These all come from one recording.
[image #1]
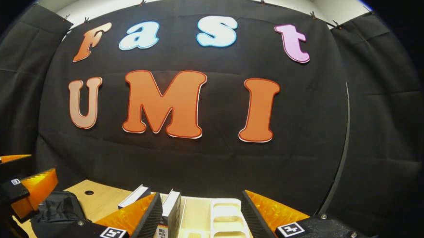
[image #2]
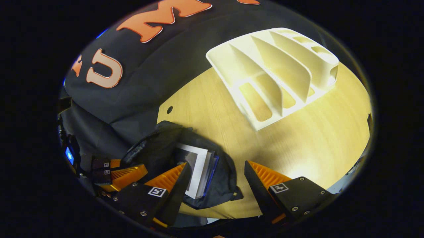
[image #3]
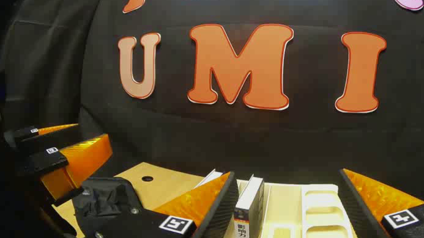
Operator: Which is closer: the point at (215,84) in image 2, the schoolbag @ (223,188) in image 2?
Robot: the schoolbag @ (223,188) in image 2
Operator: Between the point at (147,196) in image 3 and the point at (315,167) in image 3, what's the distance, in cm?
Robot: 66.0 cm
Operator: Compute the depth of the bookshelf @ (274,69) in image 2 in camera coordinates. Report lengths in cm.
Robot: 27.9 cm
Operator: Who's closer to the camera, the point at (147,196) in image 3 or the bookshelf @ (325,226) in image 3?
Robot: the bookshelf @ (325,226) in image 3
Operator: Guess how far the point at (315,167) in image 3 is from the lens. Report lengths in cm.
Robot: 64.1 cm
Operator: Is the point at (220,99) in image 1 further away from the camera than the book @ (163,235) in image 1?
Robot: yes
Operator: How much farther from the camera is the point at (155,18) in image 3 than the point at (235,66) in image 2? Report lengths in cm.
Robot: 40.5 cm
